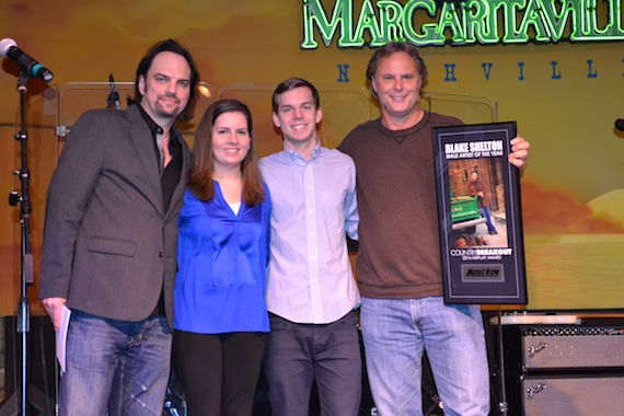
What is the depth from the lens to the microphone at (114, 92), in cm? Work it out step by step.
Opposite edges: (111, 73), (114, 108)
Real size across the line of sight ~ 18.2 cm
Apparent size = sqrt((114 - 111)**2 + (108 - 73)**2) = 35 px
Focal length ~ 690 px
Distance = focal length * real size / apparent size = 690 * 18.2 / 35 = 358.8 cm
